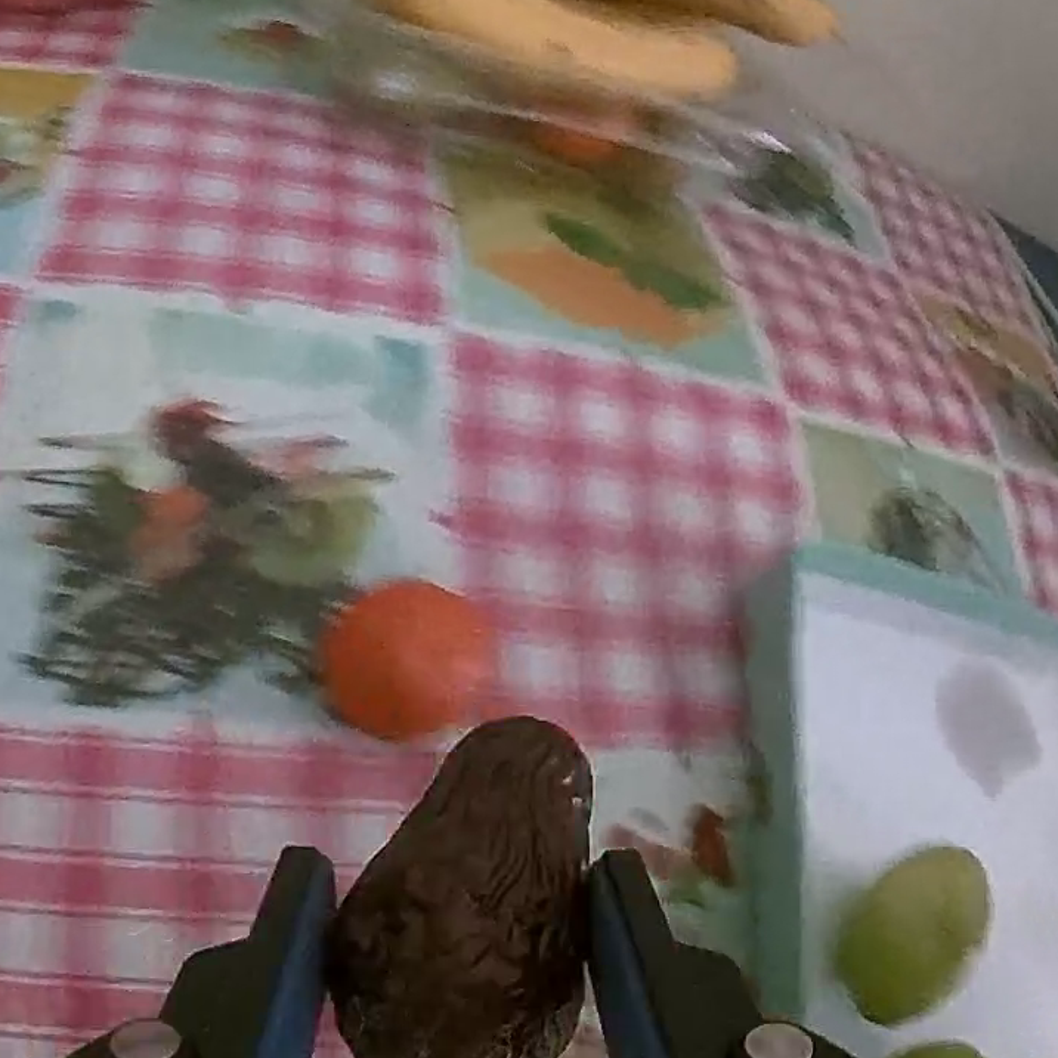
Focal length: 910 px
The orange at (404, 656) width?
3.8 cm
